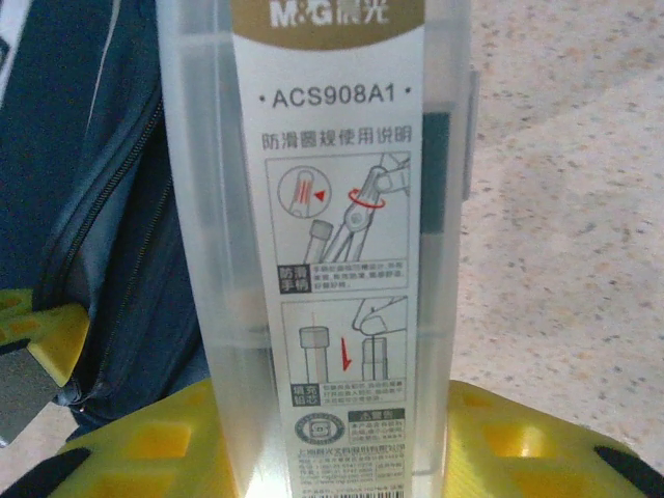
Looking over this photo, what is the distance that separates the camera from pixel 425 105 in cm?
5.6

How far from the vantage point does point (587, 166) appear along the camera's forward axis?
0.166m

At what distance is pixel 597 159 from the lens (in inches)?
6.44

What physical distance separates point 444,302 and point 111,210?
18.8 cm

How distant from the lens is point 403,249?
62 mm

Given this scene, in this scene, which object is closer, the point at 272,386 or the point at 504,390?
the point at 272,386

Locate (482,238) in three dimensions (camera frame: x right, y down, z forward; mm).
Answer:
(70, -7, 190)

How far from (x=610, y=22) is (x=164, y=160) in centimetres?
19.8

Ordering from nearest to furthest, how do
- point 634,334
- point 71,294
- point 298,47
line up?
point 298,47, point 634,334, point 71,294

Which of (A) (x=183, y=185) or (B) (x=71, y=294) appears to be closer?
(A) (x=183, y=185)

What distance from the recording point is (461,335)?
0.653 feet

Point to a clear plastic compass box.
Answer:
(332, 259)

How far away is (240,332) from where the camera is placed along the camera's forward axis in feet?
0.220

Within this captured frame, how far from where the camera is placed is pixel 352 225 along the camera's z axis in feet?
0.200

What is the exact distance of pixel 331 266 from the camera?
2.47 inches

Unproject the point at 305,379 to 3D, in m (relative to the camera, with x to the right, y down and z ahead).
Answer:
(-0.005, 0.021, 0.068)

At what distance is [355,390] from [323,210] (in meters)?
0.031

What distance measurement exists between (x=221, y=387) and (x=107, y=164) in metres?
0.164
